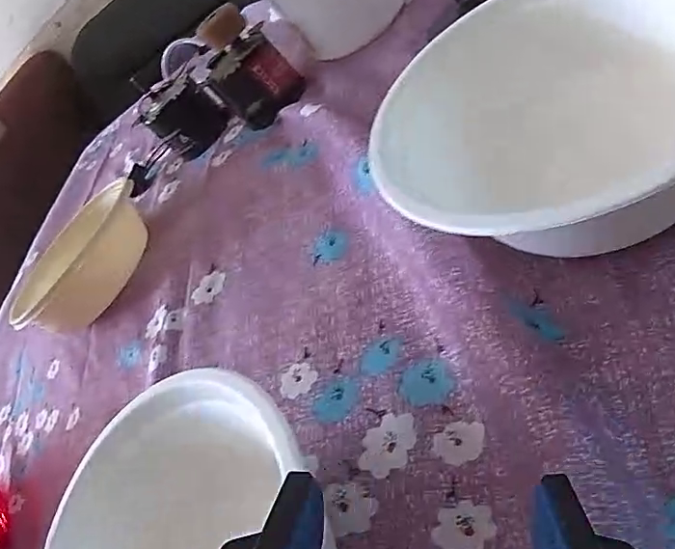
The picture puts pixel (172, 385) at a depth of 21.7 cm.
From the lens, pixel (64, 114) is about 180.1 cm away.
From the lens, pixel (602, 204) is about 14.1 cm away.
Pixel (548, 298) has a depth from the camera of 19.9 cm.
Pixel (317, 70) lies at roughly 44.7 cm from the camera.
